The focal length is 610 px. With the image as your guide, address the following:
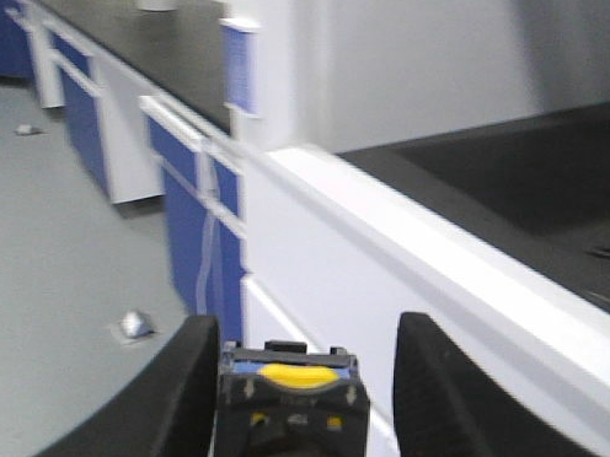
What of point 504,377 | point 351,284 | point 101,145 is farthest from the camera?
point 101,145

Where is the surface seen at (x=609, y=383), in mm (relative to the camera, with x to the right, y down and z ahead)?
(189, 96, 383)

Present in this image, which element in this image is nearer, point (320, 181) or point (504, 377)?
point (504, 377)

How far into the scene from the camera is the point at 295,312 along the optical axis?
798 mm

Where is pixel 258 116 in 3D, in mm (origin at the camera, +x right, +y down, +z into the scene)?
(-60, -145, 779)

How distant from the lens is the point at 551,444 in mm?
75

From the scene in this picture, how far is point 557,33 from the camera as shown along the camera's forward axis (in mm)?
1014

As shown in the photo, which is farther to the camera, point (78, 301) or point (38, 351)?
point (78, 301)

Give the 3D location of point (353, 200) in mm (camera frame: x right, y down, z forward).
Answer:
(48, -28, 602)

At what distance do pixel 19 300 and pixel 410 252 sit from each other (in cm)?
182.7

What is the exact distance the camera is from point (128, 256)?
7.471 ft

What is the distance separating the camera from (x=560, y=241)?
0.55 metres

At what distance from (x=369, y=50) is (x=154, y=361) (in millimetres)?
783

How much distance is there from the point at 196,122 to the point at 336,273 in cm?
78.6

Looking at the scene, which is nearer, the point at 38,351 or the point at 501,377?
the point at 501,377

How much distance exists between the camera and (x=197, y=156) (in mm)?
1366

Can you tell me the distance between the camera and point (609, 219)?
0.59m

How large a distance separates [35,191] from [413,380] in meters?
2.95

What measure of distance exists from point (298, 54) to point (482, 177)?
274 mm

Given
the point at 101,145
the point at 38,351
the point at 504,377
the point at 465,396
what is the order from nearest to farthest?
1. the point at 465,396
2. the point at 504,377
3. the point at 38,351
4. the point at 101,145

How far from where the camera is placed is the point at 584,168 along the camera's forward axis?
702mm

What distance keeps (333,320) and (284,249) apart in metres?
0.12

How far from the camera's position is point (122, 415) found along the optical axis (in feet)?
0.27
